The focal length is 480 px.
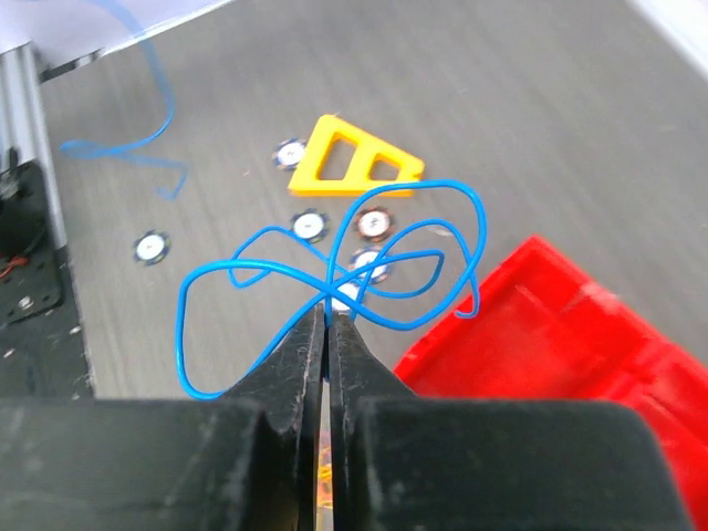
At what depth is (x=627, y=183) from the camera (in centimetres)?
47.4

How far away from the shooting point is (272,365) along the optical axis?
0.320 feet

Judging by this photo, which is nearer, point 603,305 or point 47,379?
point 603,305

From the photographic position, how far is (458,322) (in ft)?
1.219

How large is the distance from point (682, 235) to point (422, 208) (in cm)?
23.9

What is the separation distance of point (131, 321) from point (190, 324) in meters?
0.065

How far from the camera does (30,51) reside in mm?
643

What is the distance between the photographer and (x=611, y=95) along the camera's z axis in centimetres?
51.3

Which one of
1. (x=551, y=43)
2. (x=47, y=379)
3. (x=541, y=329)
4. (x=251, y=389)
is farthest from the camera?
(x=551, y=43)

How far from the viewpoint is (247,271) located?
48.5 centimetres

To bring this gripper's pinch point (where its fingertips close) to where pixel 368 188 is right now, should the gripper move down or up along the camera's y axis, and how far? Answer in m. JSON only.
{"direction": "up", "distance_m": 0.095}

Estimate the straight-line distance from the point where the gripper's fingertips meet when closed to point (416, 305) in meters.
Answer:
0.310

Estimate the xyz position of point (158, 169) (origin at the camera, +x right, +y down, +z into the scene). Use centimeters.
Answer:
(-22.6, -11.1, 54.3)

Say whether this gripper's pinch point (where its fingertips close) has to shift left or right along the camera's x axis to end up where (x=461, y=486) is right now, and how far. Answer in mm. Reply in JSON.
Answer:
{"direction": "right", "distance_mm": 16}

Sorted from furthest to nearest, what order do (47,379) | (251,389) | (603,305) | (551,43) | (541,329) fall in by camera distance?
(551,43) → (47,379) → (541,329) → (603,305) → (251,389)

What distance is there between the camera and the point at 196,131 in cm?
55.8

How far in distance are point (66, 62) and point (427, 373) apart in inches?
26.94

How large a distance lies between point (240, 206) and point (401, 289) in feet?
0.642

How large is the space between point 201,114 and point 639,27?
0.509 m

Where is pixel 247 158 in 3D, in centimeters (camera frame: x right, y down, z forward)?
(-12.1, -12.0, 53.4)

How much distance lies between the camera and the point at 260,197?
514 millimetres

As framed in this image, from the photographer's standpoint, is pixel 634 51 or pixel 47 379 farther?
pixel 634 51

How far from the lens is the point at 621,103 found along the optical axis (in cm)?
50.8

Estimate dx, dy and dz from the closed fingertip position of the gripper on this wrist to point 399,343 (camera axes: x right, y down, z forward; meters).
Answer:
(0.050, 0.054, 0.291)

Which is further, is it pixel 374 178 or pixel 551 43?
pixel 551 43

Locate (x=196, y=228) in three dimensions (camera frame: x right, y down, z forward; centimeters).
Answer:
(-17.0, -4.0, 50.8)

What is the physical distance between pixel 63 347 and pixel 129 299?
82 mm
